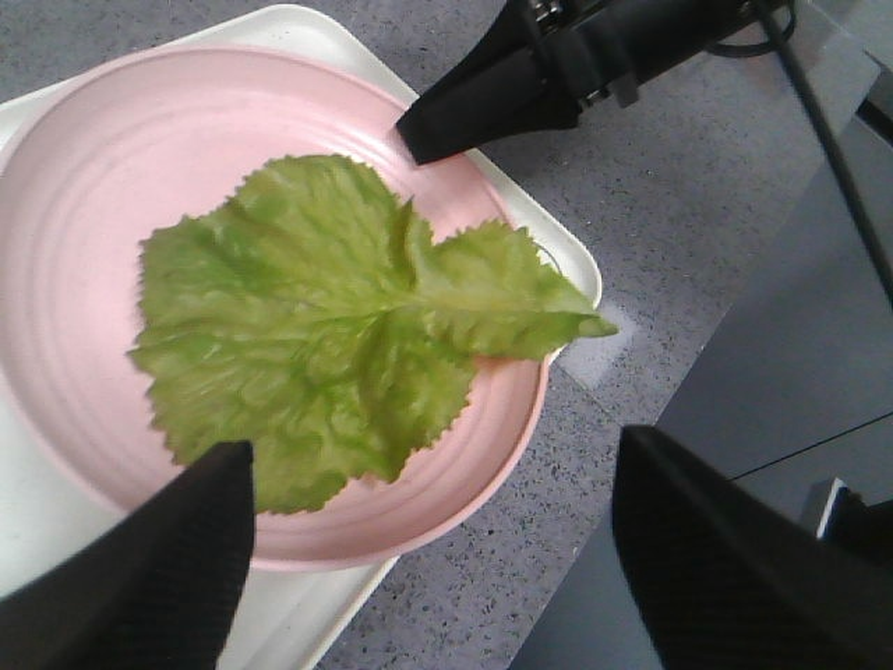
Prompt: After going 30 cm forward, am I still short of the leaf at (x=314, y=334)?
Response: Nope

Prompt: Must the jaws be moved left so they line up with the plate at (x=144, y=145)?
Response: Yep

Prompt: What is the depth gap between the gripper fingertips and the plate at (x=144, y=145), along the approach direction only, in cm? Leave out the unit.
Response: 17.2

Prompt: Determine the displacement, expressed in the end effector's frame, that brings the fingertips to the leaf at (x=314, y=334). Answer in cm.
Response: left by 4.1, down by 3.3, forward by 13.6

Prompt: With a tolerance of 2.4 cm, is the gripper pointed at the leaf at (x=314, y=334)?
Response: Nope

